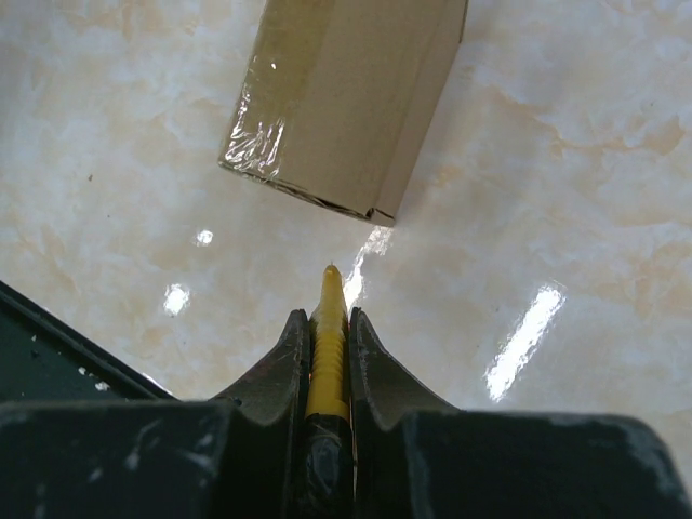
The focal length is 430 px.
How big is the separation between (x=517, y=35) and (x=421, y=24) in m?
0.108

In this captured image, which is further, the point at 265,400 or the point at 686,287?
the point at 686,287

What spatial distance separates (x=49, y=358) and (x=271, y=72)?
273mm

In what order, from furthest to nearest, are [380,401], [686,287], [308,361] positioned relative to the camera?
[686,287] → [308,361] → [380,401]

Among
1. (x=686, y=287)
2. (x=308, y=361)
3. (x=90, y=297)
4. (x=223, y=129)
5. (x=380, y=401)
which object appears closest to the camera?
(x=380, y=401)

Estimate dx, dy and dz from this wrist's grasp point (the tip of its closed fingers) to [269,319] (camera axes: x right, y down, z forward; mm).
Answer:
(-44, 15, 117)

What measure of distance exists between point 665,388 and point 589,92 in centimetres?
16.4

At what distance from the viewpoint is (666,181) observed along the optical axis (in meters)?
0.219

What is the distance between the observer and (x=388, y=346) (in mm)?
253

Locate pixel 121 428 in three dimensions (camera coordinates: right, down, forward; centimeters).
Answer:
(-1.8, 1.3, 3.3)

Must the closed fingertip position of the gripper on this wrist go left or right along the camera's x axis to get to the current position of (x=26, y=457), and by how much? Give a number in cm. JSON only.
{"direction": "left", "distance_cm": 2.0}

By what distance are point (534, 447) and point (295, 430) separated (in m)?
0.055

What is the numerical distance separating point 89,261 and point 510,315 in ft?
0.906

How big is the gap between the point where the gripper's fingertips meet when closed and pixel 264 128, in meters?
0.073

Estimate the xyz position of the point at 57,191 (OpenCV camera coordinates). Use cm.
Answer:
(-19.9, -4.9, 29.0)

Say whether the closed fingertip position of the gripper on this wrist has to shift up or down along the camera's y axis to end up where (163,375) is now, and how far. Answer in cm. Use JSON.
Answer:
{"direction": "down", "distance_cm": 5.6}

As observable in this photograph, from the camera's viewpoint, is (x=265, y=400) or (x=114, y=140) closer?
(x=265, y=400)

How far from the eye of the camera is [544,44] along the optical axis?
0.226m

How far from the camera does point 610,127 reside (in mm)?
222

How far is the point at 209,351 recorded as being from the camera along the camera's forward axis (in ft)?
0.905

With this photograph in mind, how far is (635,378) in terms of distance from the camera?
8.97 inches

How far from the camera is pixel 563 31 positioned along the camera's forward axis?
0.224m

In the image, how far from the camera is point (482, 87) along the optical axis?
23.3 cm

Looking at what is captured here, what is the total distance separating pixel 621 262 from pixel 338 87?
180 mm

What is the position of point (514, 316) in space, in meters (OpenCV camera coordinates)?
(0.095, 0.030, 0.238)

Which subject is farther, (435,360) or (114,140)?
(114,140)

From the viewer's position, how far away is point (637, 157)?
0.725 ft
